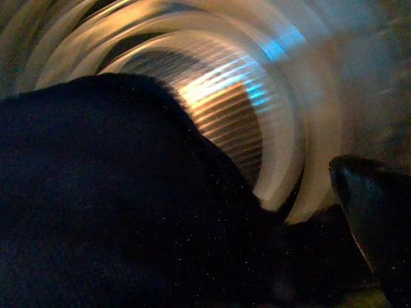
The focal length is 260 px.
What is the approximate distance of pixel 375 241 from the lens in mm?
74

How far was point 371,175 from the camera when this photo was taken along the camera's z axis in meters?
0.07

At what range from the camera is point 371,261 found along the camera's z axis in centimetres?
8.0

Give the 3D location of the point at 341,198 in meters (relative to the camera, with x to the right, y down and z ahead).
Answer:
(0.045, 0.016, 0.086)

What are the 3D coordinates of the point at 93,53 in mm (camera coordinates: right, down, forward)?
(-170, -148, 393)

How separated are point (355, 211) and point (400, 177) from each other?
23 mm

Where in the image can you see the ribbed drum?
(218, 103)

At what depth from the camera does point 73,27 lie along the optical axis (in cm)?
37.8

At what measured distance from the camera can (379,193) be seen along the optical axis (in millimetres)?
69

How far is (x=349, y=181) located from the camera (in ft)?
0.26

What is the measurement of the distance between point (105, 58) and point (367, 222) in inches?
16.32

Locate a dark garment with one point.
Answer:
(116,206)

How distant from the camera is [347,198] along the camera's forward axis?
3.20 inches

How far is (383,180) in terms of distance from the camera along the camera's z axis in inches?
2.63
